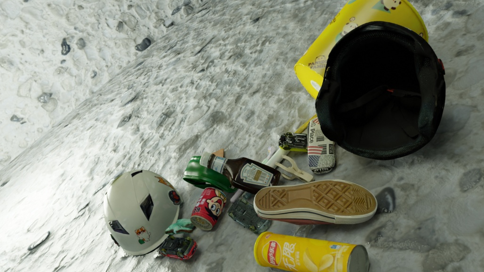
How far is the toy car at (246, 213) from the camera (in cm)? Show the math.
Edge pixels: (232, 203), (268, 229)
True size ≈ 10.4 cm
Size in pixels = √((268 − 232)² + (229 − 203)²) = 44 px
Focal length ≈ 430 px
Depth = focal length × true size / size in pixels = 430 × 10.4 / 44 = 101.6 cm
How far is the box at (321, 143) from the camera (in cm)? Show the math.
Edge pixels: (317, 118), (320, 174)
True size ≈ 13.5 cm
Size in pixels = √((320 − 317)² + (174 − 118)²) = 56 px
Depth = focal length × true size / size in pixels = 430 × 13.5 / 56 = 103.7 cm
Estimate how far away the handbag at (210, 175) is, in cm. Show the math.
Edge pixels: (191, 157), (234, 192)
True size ≈ 14.6 cm
Size in pixels = √((234 − 191)² + (192 − 157)²) = 55 px
Depth = focal length × true size / size in pixels = 430 × 14.6 / 55 = 114.1 cm
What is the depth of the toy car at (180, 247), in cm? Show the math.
Edge pixels: (161, 244), (195, 251)
True size ≈ 8.5 cm
Size in pixels = √((195 − 161)² + (251 − 244)²) = 35 px
Depth = focal length × true size / size in pixels = 430 × 8.5 / 35 = 104.4 cm
